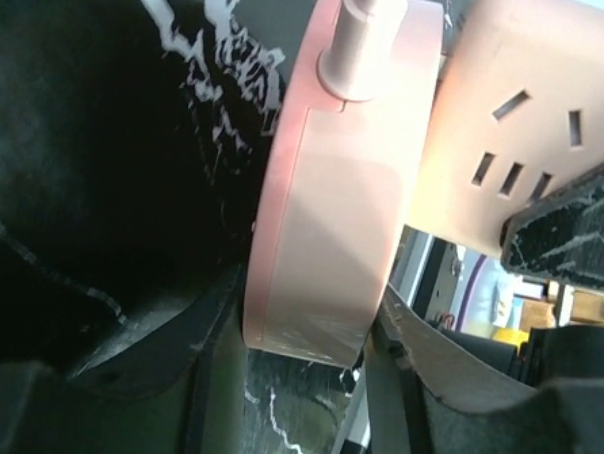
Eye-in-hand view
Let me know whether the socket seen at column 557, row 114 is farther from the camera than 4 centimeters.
Yes.
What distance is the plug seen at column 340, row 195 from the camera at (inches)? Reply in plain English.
The plug seen at column 340, row 195 is at a depth of 4.0 inches.
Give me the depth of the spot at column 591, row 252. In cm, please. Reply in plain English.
From where the picture was taken, the spot at column 591, row 252 is about 10.3 centimeters away.
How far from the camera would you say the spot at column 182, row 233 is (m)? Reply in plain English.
The range from the camera to the spot at column 182, row 233 is 0.145 meters.
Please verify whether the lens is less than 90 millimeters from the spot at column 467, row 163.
No.
